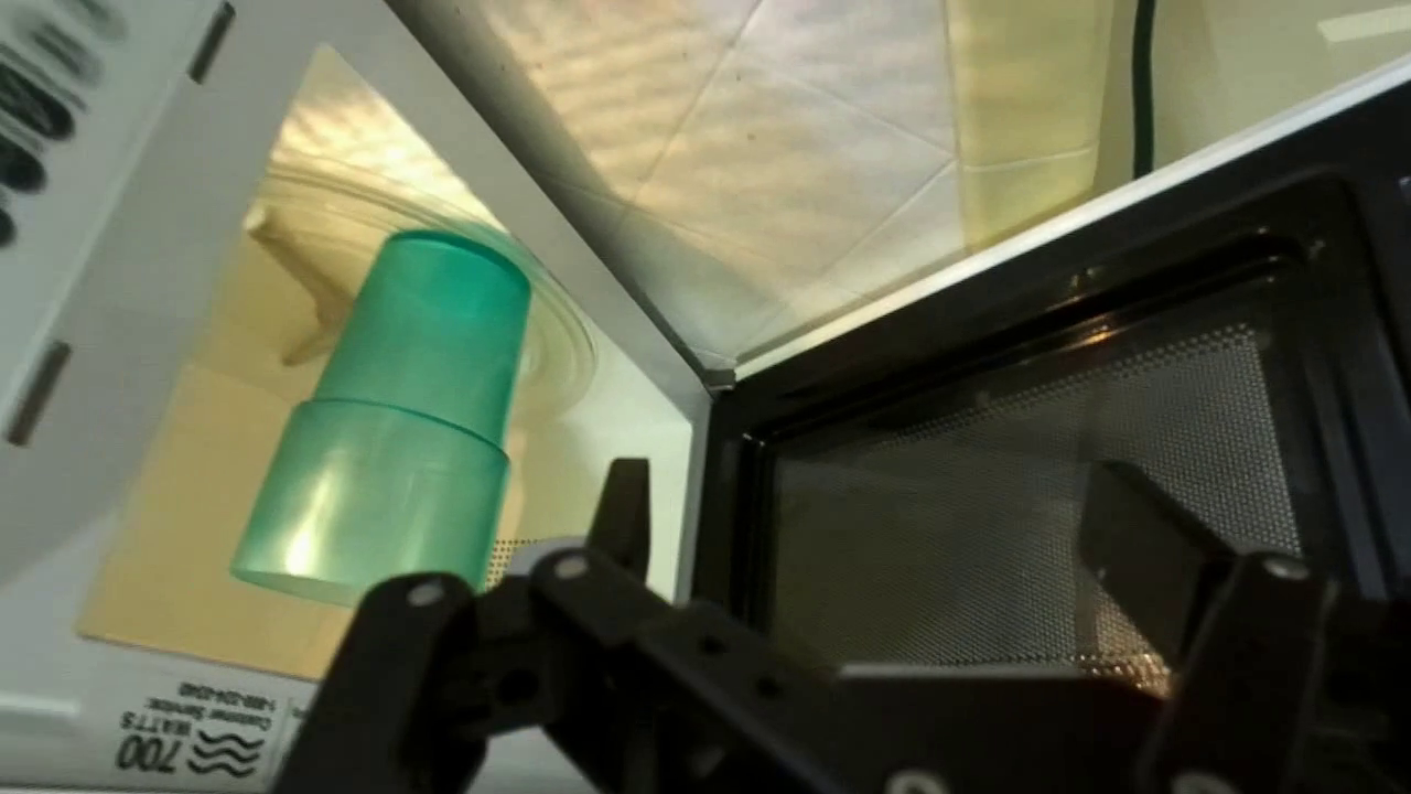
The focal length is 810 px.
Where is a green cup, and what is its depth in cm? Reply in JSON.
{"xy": [380, 452], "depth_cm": 28.0}
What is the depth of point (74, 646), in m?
0.168
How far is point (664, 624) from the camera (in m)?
0.095
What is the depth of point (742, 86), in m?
0.316
